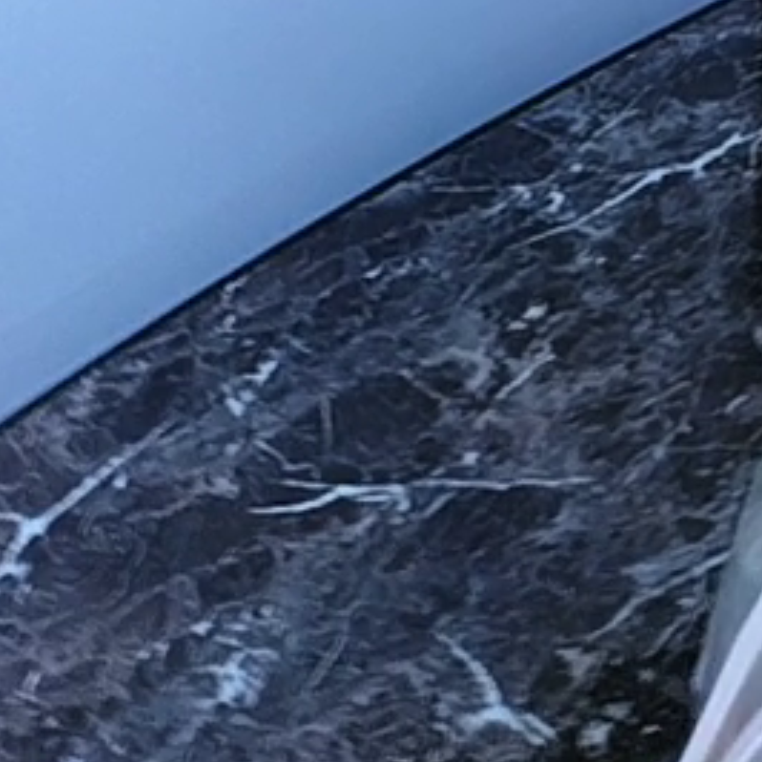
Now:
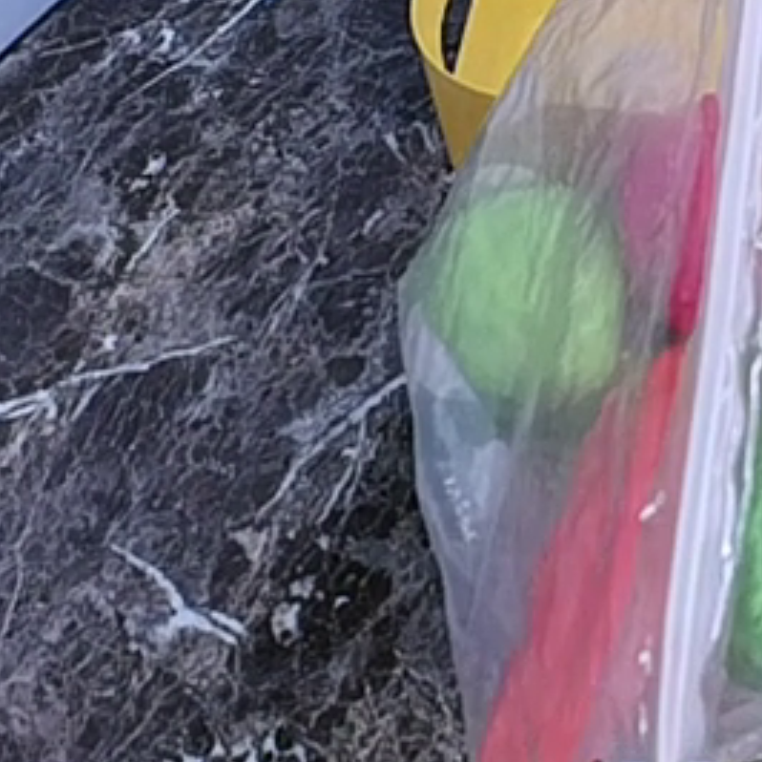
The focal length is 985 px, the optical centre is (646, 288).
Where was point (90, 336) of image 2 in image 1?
[452, 448]
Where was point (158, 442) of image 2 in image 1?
[504, 555]
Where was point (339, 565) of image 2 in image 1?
[657, 698]
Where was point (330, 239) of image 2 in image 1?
[695, 411]
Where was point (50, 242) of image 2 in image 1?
[424, 357]
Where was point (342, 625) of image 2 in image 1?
[650, 751]
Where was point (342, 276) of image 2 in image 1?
[702, 446]
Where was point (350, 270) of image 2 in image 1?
[711, 443]
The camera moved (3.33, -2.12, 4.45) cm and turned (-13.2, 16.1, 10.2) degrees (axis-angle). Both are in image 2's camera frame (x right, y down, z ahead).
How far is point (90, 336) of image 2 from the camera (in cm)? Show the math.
Same point in image 1: (452, 448)
Lens distortion: too large to triangulate
Depth ≈ 40.2 cm
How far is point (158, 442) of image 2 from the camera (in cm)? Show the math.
Same point in image 1: (504, 555)
Lens distortion: too large to triangulate
Depth ≈ 37.4 cm
